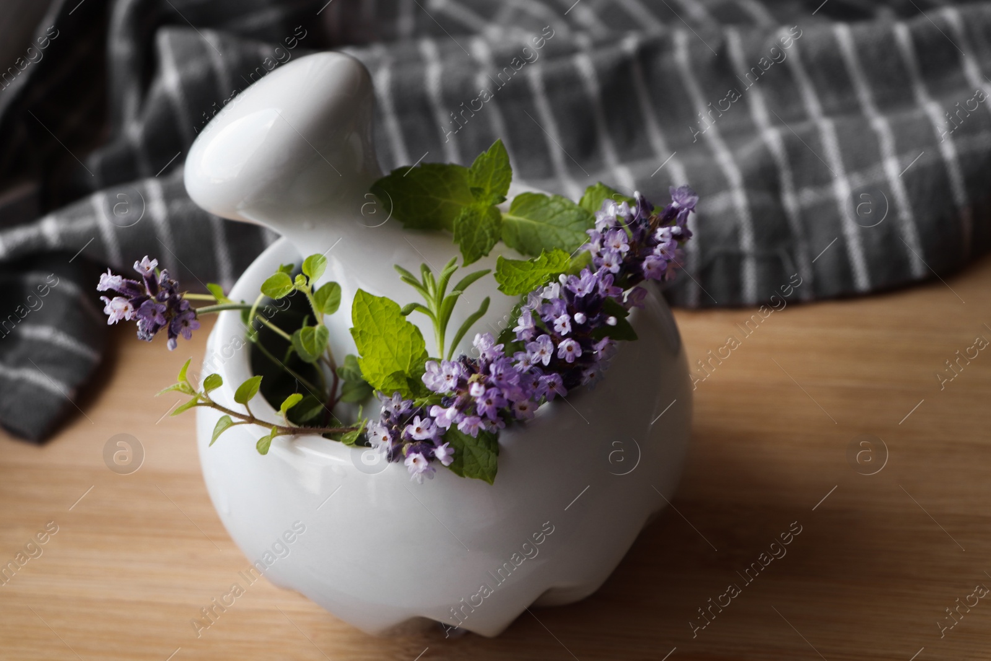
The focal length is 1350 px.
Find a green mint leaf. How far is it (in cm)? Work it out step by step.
Position in the image: (386, 343)
Endpoints: (361, 289), (406, 396)
Size in the image = sqrt((406 - 361)**2 + (396 - 289)**2) = 116 px
Real size ~ 2.3 cm
Distance from the camera = focal length * real size / size in the image = 1350 * 2.3 / 116 = 26.8 cm
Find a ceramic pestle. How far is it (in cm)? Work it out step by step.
Position in the image: (325, 186)
Endpoints: (236, 97), (471, 338)
Size in the image = sqrt((471 - 236)**2 + (338 - 97)**2) = 337 px
Real size ~ 7.1 cm
Distance from the camera = focal length * real size / size in the image = 1350 * 7.1 / 337 = 28.4 cm
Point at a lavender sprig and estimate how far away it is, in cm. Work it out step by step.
Position in the image: (541, 338)
Endpoints: (389, 460), (696, 201)
Size in the image = sqrt((696 - 389)**2 + (460 - 201)**2) = 402 px
Real size ~ 7.9 cm
Distance from the camera = focal length * real size / size in the image = 1350 * 7.9 / 402 = 26.5 cm
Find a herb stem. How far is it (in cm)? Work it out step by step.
Position in the image: (279, 427)
Endpoints: (197, 406), (354, 429)
Size in the image = sqrt((354 - 197)**2 + (429 - 406)**2) = 159 px
Real size ~ 3.2 cm
Distance from the camera = focal length * real size / size in the image = 1350 * 3.2 / 159 = 27.2 cm
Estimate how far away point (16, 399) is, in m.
0.381
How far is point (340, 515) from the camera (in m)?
0.273
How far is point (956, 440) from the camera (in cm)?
36.1
